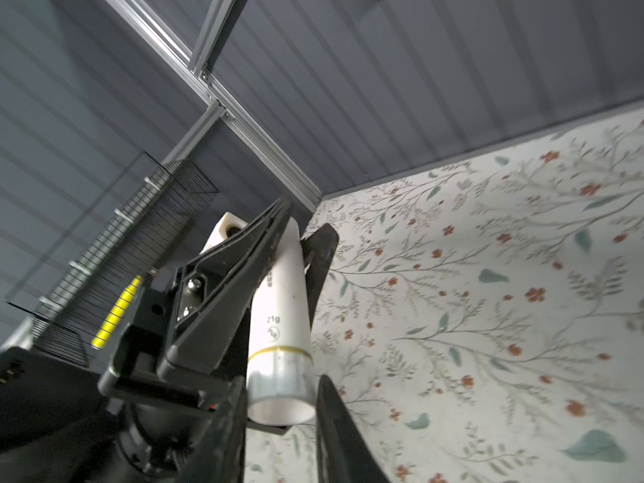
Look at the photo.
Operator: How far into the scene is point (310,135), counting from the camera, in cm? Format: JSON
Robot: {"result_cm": 68.5}
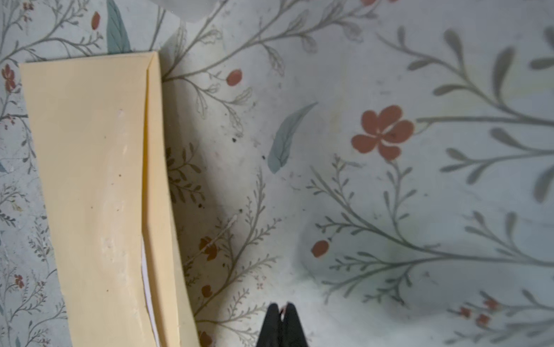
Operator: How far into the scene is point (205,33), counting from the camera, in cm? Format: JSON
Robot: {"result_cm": 10.6}
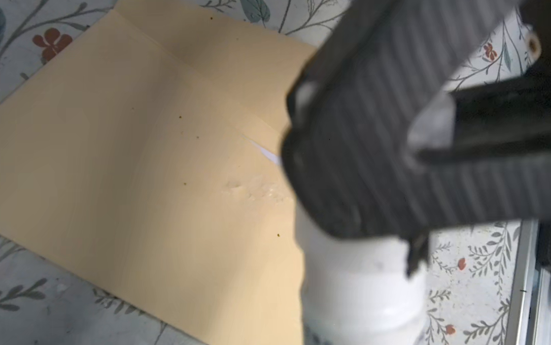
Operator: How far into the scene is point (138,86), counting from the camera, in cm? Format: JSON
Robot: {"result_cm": 20.2}
